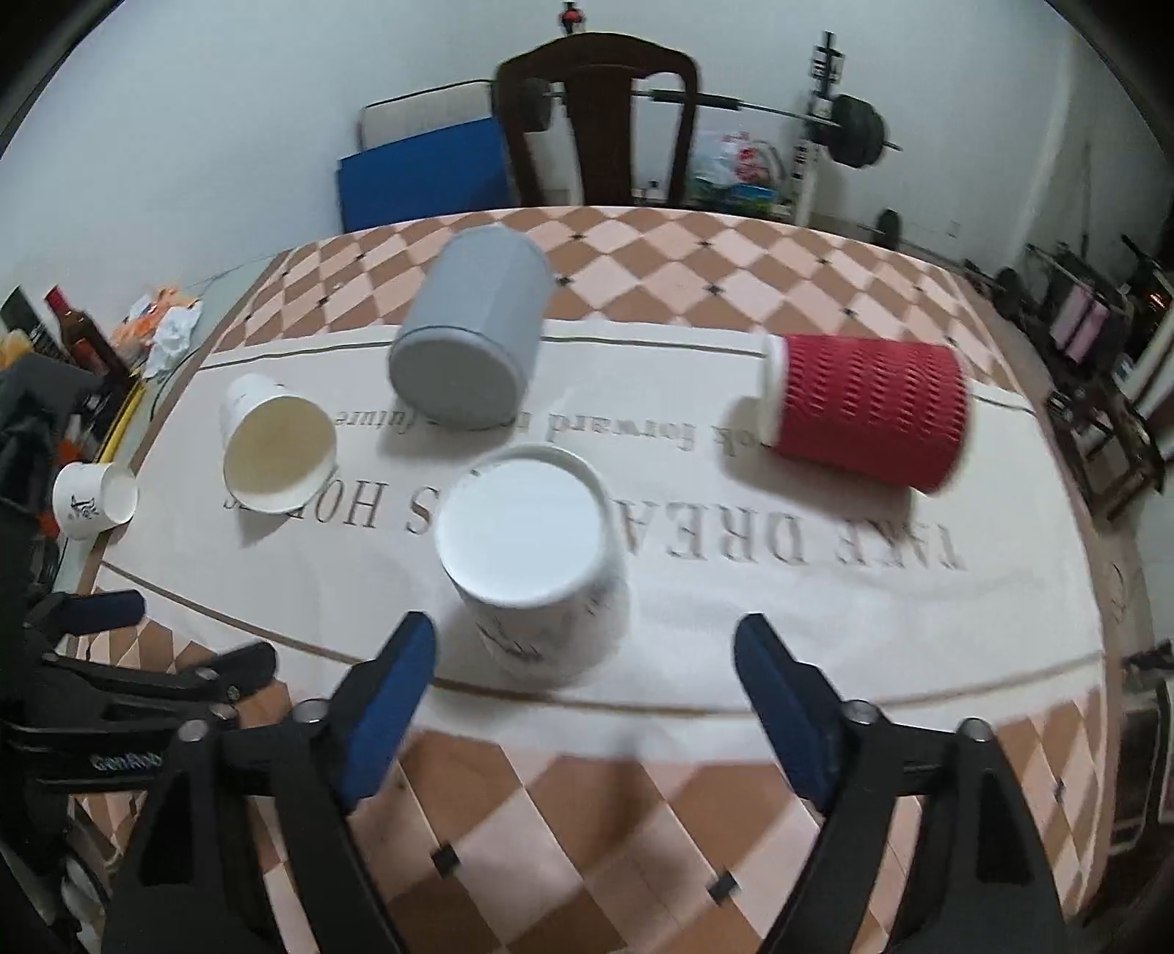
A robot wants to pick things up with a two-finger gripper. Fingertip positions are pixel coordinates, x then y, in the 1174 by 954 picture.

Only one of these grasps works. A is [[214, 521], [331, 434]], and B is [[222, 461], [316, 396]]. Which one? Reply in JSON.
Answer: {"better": "B", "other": "misses"}

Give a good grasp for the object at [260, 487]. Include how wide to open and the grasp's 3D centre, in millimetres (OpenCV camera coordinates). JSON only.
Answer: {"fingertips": [[220, 475], [314, 388]], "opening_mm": 79, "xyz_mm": [-186, -39, 216]}

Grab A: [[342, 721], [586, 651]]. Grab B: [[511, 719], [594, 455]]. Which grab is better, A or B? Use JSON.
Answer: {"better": "B", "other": "finger_hits_object"}

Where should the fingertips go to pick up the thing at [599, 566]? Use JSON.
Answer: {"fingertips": [[438, 612], [647, 534]]}

